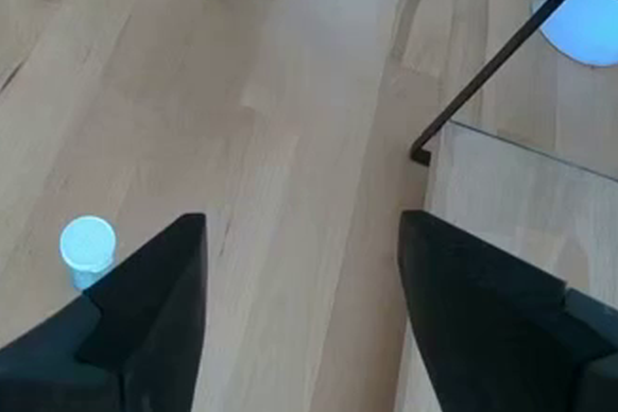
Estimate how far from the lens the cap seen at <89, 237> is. 30 cm
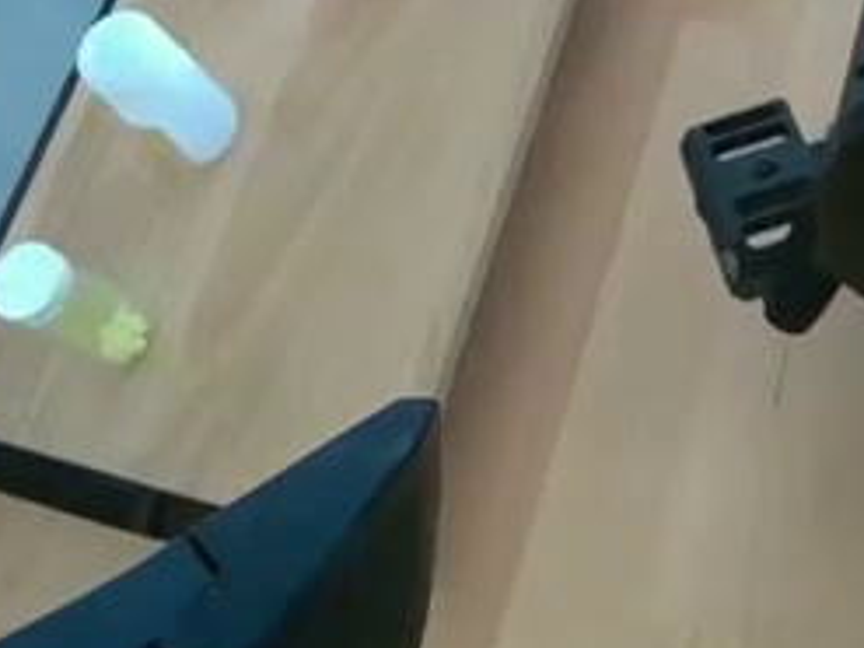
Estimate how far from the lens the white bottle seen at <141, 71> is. 39 cm
